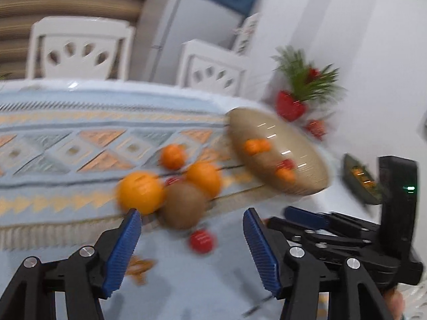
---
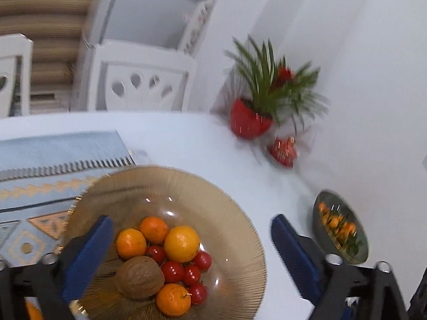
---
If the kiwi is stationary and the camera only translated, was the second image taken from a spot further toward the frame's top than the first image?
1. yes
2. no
1. yes
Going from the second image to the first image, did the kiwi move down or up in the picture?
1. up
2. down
1. up
